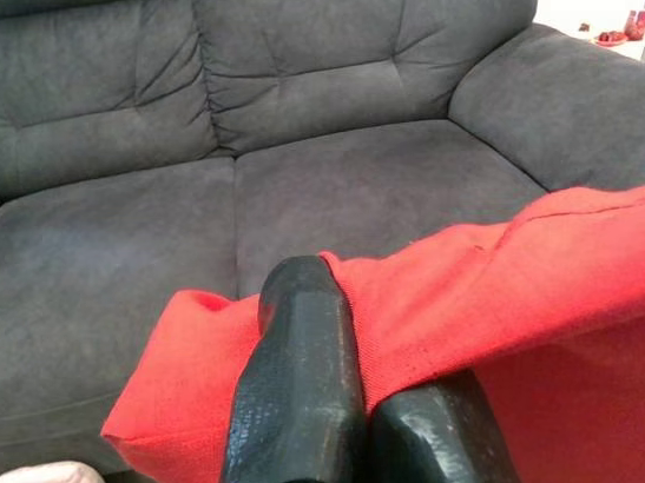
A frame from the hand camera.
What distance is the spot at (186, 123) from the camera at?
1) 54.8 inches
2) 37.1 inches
2)
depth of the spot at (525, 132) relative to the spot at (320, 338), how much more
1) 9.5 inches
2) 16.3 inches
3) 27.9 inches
3)
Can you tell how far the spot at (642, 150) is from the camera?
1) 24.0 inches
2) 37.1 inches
1)
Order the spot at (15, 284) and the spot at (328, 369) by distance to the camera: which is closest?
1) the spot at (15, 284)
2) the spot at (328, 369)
2)
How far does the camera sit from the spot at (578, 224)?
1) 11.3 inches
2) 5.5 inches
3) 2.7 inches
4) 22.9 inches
3)
